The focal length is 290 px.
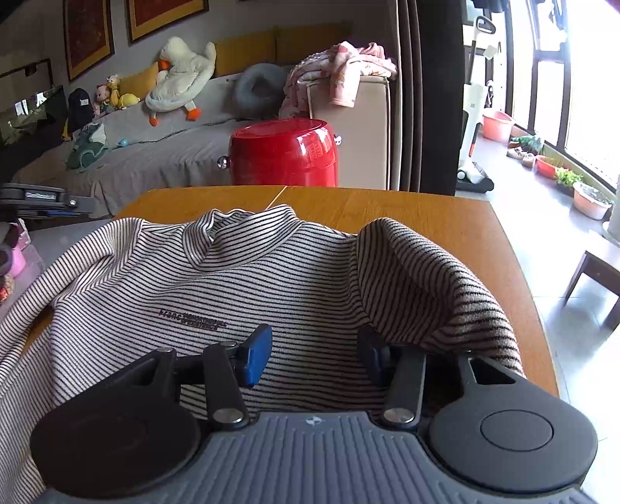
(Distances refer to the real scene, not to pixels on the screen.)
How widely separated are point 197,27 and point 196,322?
77.01 inches

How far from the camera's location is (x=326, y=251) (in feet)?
0.596

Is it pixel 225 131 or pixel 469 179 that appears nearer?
pixel 225 131

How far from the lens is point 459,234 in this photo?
25.7cm

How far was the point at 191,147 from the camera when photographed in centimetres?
101.0

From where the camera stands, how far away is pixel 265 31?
120.6 centimetres

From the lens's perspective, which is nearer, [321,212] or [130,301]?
[130,301]

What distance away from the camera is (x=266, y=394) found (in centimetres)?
12.4

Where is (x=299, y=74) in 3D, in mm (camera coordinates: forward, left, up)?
(767, 44, 591)

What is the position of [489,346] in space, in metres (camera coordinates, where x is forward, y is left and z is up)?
(0.082, -0.059, -0.028)

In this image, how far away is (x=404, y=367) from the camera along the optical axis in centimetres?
7.8

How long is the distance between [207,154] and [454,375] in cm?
104.8

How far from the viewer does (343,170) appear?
0.842 metres

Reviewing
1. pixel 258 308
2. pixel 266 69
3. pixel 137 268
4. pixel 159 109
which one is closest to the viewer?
pixel 258 308

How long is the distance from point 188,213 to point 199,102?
1387 millimetres

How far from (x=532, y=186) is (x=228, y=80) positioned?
6.952 ft

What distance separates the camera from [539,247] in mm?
1065

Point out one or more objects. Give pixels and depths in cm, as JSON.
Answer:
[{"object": "sofa", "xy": [163, 155], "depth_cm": 102.4}, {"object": "wooden table", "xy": [407, 209], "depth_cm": 30.1}, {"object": "red drum stool", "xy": [285, 153], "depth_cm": 55.3}]
